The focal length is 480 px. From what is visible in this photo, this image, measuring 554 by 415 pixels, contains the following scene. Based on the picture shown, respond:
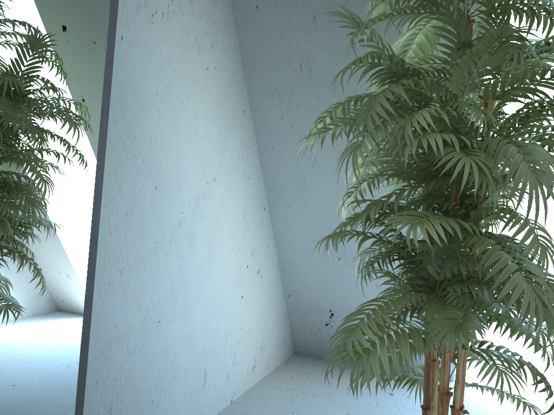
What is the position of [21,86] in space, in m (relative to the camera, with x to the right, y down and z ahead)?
(-0.65, -0.31, 1.22)

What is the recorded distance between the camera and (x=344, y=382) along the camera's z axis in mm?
3020

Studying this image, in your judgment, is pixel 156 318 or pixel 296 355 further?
pixel 296 355

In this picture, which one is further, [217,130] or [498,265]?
[217,130]

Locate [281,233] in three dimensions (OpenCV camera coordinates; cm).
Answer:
(3, 16, 295)

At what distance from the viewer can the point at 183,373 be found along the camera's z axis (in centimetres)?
206

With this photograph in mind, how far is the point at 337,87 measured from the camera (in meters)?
2.30

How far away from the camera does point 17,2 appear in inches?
46.9

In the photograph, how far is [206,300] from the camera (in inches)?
87.0

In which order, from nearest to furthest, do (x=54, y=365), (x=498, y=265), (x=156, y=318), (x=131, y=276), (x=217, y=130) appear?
1. (x=498, y=265)
2. (x=54, y=365)
3. (x=131, y=276)
4. (x=156, y=318)
5. (x=217, y=130)

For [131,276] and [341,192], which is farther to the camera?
[341,192]

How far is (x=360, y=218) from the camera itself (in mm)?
1439

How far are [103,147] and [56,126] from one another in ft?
0.62

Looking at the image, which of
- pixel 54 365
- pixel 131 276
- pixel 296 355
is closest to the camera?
pixel 54 365

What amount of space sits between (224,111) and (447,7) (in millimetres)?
1120

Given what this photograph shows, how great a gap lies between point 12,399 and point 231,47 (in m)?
1.68

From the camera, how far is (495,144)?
1.13m

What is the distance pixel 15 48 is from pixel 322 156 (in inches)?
63.9

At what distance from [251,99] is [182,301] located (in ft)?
3.62

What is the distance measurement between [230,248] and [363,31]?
4.46ft

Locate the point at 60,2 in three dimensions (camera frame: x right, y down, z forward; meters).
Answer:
(-0.59, -0.56, 1.32)

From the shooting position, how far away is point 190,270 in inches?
80.6

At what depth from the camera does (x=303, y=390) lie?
2.82 metres
